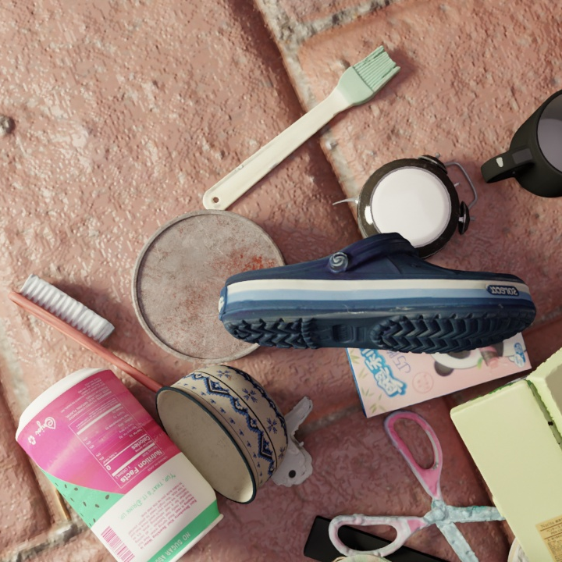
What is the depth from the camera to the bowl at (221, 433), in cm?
58.7
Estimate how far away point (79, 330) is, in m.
0.603
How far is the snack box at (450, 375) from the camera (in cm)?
63.6
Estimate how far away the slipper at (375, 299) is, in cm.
56.7
